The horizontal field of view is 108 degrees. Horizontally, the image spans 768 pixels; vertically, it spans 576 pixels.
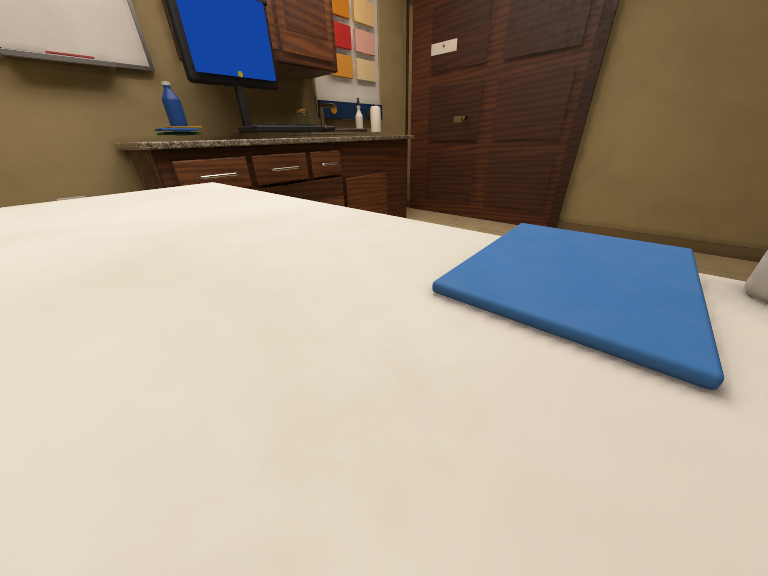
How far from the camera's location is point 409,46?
3.134 meters

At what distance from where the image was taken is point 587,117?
239.0 cm

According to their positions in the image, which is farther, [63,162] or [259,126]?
[63,162]

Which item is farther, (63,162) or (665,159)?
(665,159)

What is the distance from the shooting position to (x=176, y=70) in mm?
1830

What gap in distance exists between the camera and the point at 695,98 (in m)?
1.983

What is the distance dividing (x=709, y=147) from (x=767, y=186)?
0.440 meters

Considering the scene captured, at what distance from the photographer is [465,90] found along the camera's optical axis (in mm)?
2850

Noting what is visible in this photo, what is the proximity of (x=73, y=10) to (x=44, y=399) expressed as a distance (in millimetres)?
2430

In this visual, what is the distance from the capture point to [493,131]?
2823 millimetres

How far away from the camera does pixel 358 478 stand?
0.117 meters

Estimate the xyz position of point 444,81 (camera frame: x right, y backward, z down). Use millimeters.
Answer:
(647, -2973, -2208)

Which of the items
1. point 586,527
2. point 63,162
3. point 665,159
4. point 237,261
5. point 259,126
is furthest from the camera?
point 665,159

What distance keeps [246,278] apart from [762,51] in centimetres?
326.6

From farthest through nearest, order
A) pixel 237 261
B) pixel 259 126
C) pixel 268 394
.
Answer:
pixel 259 126, pixel 237 261, pixel 268 394

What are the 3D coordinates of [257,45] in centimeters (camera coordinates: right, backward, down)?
(-77.3, -169.9, -148.2)

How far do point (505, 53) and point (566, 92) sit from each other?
67.0cm

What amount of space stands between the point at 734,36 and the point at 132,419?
335.8cm

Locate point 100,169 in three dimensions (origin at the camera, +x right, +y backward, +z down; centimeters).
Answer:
(-173.9, -170.5, -72.7)

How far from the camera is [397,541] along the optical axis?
3.89 inches

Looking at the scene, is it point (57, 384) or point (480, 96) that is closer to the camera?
point (57, 384)

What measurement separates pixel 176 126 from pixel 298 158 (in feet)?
2.369

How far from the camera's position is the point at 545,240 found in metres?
0.334
